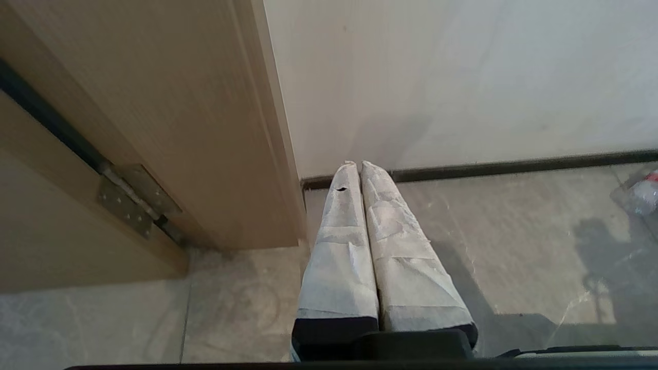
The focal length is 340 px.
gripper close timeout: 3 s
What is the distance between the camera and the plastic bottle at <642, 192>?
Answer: 0.825 m
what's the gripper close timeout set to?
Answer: 3 s
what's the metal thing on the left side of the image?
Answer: A door hinge
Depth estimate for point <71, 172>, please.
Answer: 0.427 m
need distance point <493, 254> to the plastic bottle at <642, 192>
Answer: 0.434 m
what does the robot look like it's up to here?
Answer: Unclear, maybe picking up litter
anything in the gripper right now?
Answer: No, it looks empty
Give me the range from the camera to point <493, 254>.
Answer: 0.752 m
